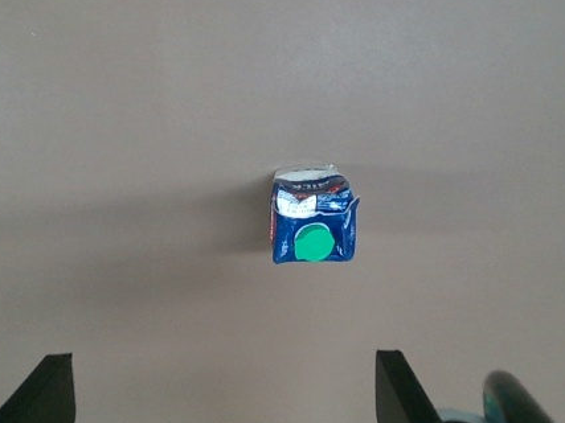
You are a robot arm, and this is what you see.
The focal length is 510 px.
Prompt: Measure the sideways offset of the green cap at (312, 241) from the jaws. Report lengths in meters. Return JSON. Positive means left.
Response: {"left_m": -0.059}

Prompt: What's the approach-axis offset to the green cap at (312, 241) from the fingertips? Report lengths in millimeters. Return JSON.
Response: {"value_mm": 262}

